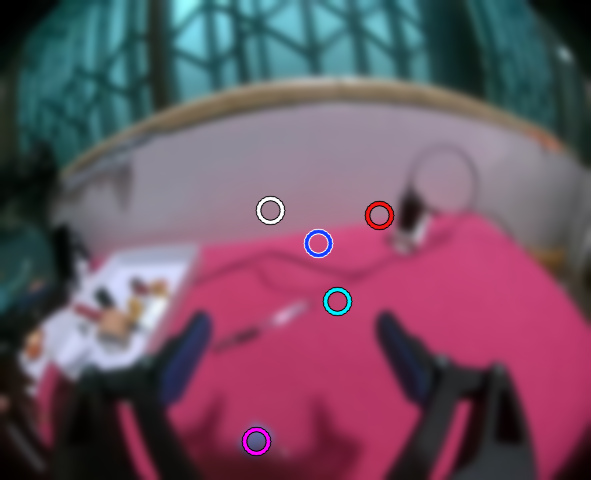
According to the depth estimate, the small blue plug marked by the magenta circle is 15.3 centimeters from the camera.
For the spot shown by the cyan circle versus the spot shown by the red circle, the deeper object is the spot shown by the red circle.
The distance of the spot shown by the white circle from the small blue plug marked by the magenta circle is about 38.3 centimeters.
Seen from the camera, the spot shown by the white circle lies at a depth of 44.0 centimeters.
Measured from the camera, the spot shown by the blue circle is 42.9 centimeters away.
